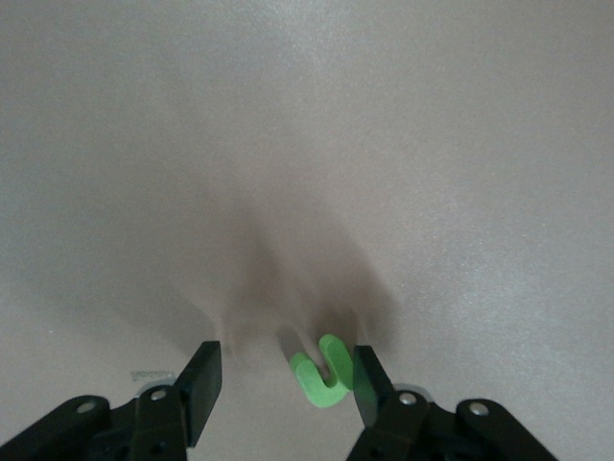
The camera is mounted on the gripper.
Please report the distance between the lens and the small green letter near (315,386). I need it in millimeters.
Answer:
roughly 151 millimeters
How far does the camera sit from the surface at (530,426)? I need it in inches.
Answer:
roughly 6.3 inches
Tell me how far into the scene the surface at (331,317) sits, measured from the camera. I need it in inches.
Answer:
roughly 6.1 inches
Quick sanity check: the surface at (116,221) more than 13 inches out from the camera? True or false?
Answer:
false
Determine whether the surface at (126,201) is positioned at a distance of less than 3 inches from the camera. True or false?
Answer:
false
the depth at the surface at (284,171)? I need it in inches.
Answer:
roughly 5.8 inches
